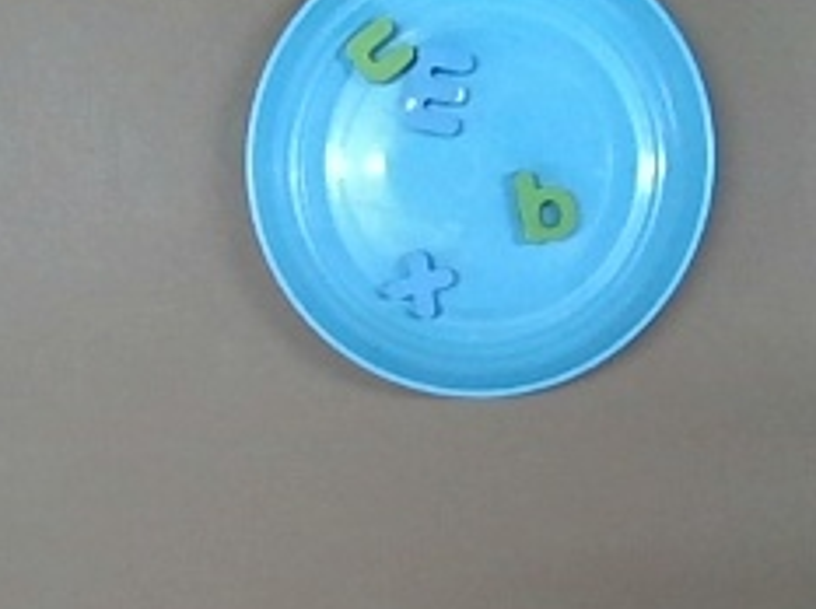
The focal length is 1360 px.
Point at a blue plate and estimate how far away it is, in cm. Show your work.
Position in the image: (481, 117)
Edge pixels: (250, 159), (712, 159)
Size in the image = 712 - 250 = 462 px
Real size ≈ 19.8 cm
Distance from the camera = focal length × real size / size in the image = 1360 × 19.8 / 462 = 58.3 cm
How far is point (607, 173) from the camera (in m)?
0.60
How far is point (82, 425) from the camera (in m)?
0.63
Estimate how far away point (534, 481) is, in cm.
62.5
